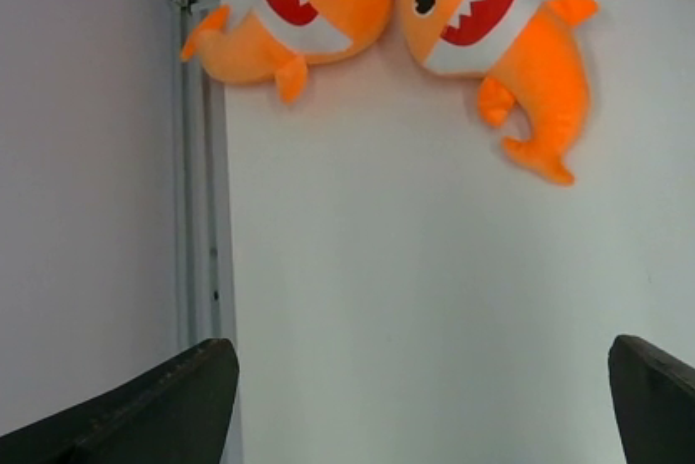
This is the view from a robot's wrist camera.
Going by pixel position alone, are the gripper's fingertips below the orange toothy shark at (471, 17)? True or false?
True
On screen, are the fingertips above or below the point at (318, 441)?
Above
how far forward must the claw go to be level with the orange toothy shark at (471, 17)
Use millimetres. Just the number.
408
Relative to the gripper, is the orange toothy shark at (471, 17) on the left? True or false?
False
